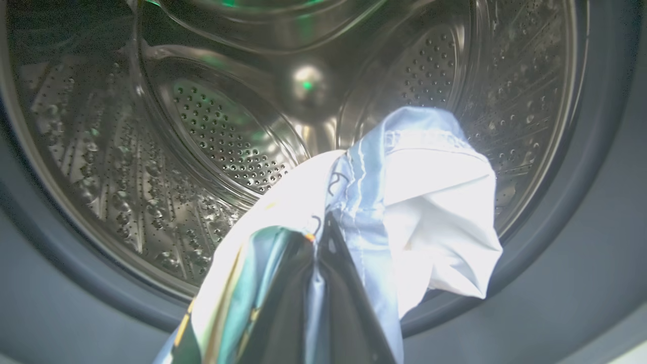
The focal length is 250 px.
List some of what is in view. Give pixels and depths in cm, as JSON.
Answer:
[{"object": "perforated steel drum", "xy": [222, 131], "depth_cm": 44.3}]

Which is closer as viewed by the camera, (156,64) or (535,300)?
(535,300)

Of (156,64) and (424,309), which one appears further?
(156,64)

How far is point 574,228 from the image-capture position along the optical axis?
0.433 feet

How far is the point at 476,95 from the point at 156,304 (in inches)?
18.36

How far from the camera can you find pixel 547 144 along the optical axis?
0.15 m

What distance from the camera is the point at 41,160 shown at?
0.14 m

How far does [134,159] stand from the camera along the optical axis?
0.35m

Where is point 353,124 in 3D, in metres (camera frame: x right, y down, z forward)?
(0.055, -0.085, 0.422)

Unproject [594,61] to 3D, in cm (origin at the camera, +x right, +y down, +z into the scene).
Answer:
(13.3, -5.5, 11.2)

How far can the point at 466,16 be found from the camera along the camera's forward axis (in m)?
0.34

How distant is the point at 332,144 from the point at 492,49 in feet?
0.87

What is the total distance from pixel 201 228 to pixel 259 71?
0.863 ft

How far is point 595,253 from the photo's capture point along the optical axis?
117mm

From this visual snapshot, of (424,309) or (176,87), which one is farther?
(176,87)

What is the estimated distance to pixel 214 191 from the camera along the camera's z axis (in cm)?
47.2

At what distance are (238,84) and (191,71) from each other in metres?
0.08

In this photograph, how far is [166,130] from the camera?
429 millimetres
